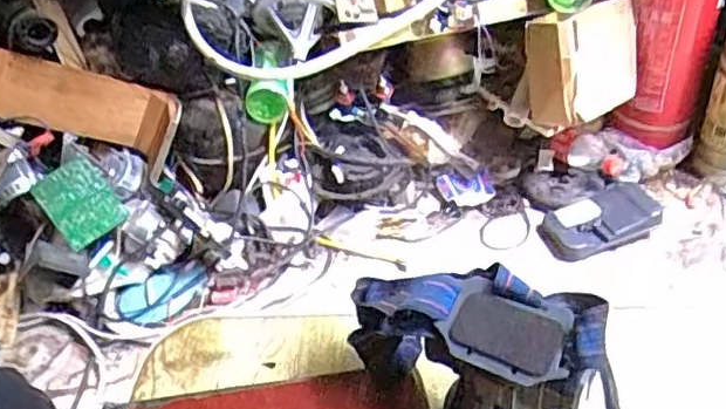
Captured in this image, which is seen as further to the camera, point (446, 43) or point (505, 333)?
point (446, 43)

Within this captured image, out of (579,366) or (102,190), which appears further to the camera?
(102,190)

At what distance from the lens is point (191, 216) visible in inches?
41.82

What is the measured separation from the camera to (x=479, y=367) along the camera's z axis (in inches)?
11.68

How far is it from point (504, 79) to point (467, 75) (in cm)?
6.0

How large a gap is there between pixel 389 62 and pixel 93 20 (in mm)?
475

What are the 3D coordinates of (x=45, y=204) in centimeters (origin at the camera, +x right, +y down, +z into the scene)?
(-47.4, 0.0, 105.4)

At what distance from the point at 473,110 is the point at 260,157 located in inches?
14.41

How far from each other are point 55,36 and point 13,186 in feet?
0.776

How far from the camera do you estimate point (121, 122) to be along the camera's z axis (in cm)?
113.9

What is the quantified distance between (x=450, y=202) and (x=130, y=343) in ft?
1.814

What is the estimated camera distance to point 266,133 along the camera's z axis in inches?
45.51

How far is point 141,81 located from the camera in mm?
1140

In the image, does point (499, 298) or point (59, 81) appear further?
point (59, 81)

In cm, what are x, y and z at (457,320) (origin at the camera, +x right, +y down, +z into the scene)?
(4.1, 5.0, 30.7)

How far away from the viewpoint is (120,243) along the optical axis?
1.084 metres

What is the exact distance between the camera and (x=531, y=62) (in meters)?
1.127

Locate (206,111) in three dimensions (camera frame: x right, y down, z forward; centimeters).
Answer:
(-25.3, -15.0, 114.0)

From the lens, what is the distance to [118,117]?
113.7 cm

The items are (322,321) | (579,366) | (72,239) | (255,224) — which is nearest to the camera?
(579,366)

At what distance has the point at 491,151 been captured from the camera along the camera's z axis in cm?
121.9

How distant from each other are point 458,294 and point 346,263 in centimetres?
83.8

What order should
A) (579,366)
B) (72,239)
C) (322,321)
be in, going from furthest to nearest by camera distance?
1. (72,239)
2. (322,321)
3. (579,366)
